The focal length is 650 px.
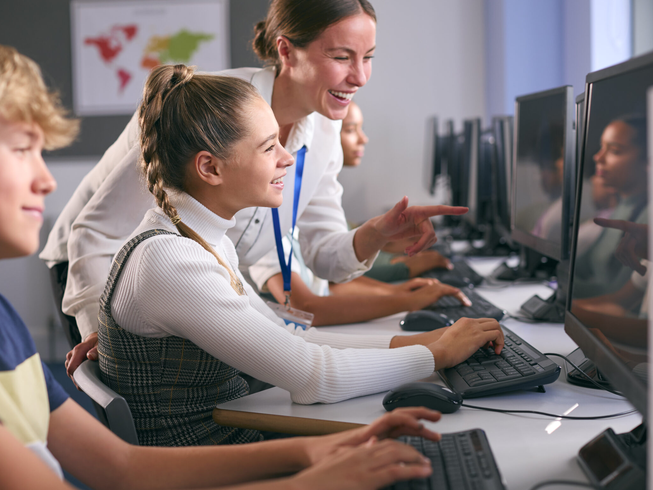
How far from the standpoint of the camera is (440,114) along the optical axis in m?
4.34

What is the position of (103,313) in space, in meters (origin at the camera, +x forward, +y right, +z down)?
(1.17, -0.39, 0.12)

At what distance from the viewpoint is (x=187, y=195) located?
4.09ft

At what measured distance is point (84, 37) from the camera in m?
4.22

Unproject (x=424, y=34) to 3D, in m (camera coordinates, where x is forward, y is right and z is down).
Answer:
(4.24, 0.64, -1.37)

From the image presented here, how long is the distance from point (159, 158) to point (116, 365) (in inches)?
15.7

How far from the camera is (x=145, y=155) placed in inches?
51.3

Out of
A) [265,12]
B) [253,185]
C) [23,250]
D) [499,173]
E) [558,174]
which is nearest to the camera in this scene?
[23,250]

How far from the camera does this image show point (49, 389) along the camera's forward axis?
0.89 metres

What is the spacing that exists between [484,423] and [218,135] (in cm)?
71

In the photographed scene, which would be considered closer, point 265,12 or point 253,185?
point 253,185

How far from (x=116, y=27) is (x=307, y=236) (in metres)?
2.87

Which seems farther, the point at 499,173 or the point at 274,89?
the point at 499,173

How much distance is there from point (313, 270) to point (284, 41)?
67 centimetres

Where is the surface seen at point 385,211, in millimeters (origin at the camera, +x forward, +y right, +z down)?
(4437, 399, -228)

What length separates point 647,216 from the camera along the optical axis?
776mm

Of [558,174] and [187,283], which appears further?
[558,174]

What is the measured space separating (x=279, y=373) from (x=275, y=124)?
21.3 inches

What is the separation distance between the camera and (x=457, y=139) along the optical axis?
3.44m

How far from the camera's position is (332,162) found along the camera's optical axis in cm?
202

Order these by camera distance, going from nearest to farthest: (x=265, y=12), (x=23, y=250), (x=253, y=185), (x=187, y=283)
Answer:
(x=23, y=250), (x=187, y=283), (x=253, y=185), (x=265, y=12)

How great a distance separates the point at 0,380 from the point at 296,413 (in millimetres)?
463

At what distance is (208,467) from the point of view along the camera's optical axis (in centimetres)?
88
